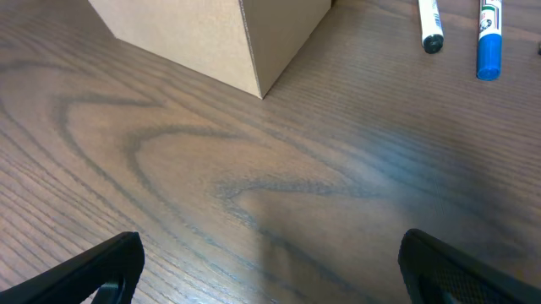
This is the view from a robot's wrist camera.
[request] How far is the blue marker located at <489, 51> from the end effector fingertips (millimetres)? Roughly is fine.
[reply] 243 mm
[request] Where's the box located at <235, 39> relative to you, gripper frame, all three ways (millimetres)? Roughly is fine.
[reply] 24 mm left, 63 mm up, 134 mm forward
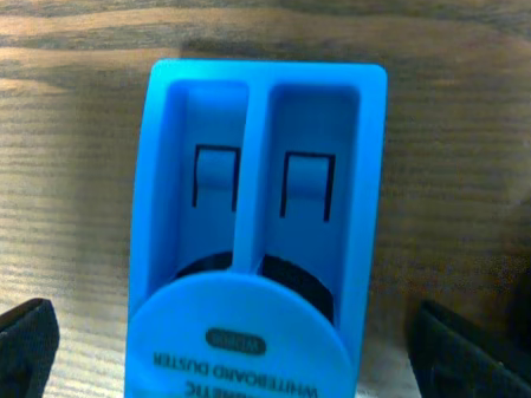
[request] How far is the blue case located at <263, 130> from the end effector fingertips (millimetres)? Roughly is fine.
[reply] 48 mm
